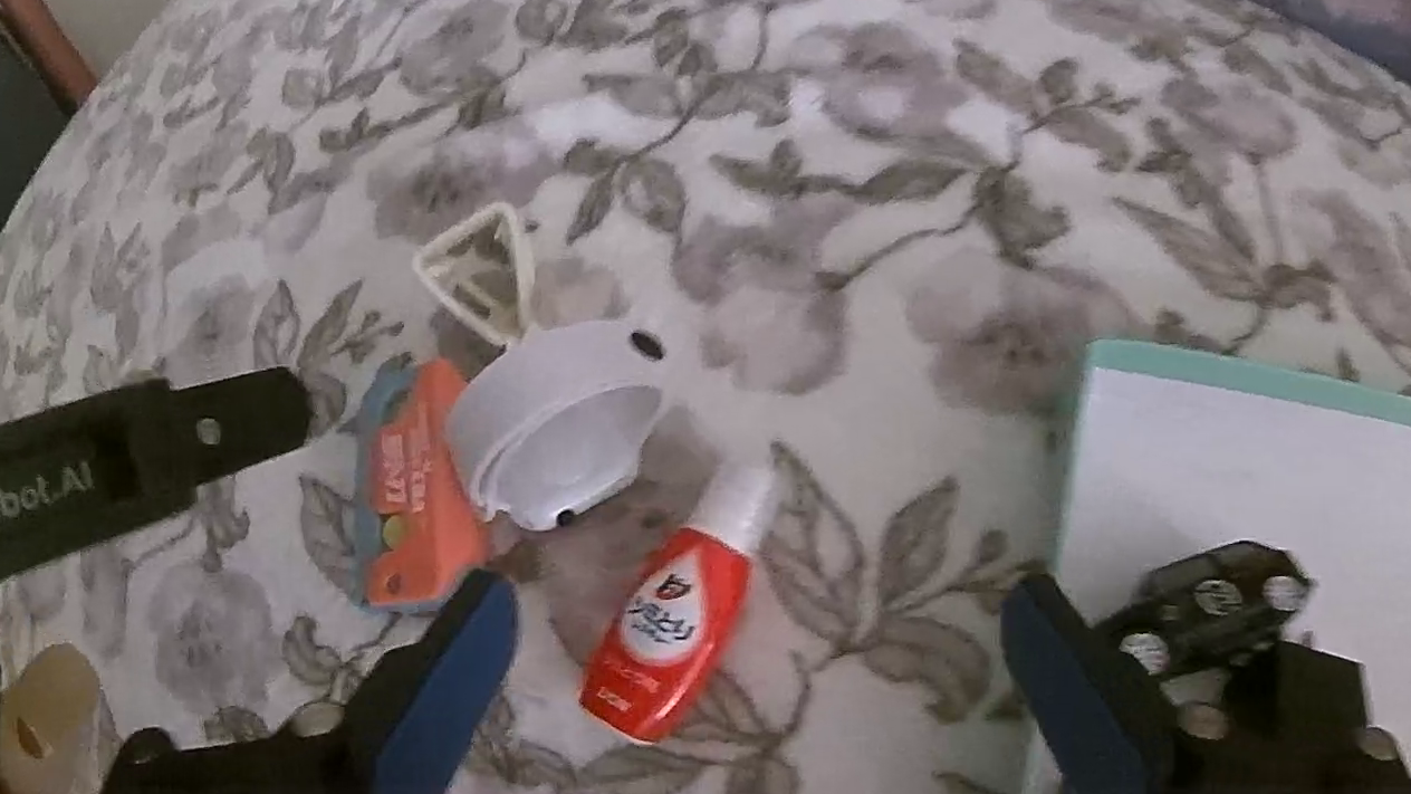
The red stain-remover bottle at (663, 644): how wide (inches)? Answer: Probably around 1.0in.
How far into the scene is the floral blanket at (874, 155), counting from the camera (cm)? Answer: It's about 22.4cm away.
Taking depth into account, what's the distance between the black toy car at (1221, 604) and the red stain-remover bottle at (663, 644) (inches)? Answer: About 5.2in.
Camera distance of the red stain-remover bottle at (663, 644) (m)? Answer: Approximately 0.149m.
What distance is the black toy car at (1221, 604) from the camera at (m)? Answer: Close to 0.126m.
